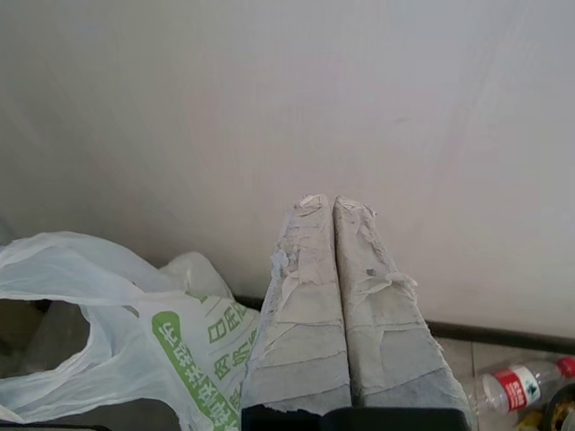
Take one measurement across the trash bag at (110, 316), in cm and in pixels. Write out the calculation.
Real size ≈ 16.3 cm
Edge pixels: (99, 405), (119, 246)
Size in pixels = √((119 - 99)² + (405 - 246)²) = 160 px
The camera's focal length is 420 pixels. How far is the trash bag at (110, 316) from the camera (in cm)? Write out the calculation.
Depth = focal length × real size / size in pixels = 420 × 16.3 / 160 = 42.8 cm
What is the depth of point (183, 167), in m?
0.512
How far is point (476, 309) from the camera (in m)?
0.690
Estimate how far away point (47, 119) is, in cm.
48.0
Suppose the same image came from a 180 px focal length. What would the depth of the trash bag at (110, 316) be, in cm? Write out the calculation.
Depth = focal length × real size / size in pixels = 180 × 16.3 / 160 = 18.3 cm
